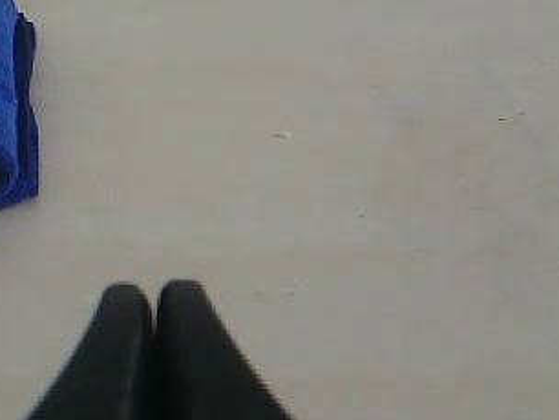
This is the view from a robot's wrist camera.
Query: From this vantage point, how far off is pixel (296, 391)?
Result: about 0.323 m
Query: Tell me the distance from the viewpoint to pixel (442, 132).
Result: about 0.437 m
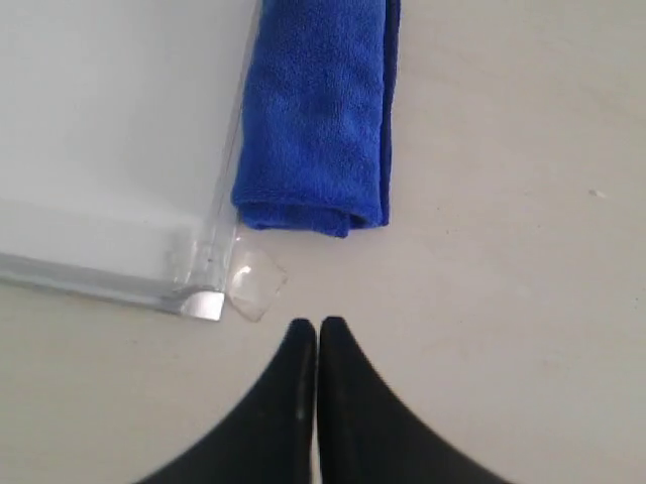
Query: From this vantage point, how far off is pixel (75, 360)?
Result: about 0.247 m
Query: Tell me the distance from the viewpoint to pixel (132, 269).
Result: about 0.253 m
